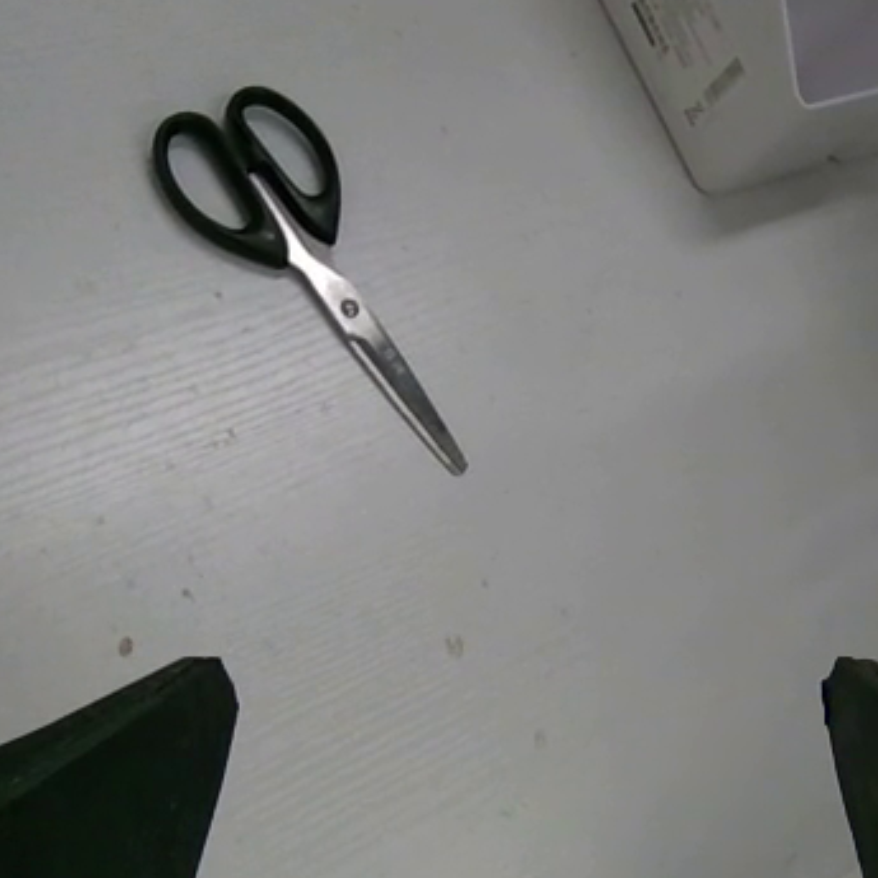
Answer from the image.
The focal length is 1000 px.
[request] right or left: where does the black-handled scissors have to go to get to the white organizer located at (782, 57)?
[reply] Right
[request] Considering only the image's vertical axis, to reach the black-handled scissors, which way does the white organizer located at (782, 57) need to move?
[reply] Down
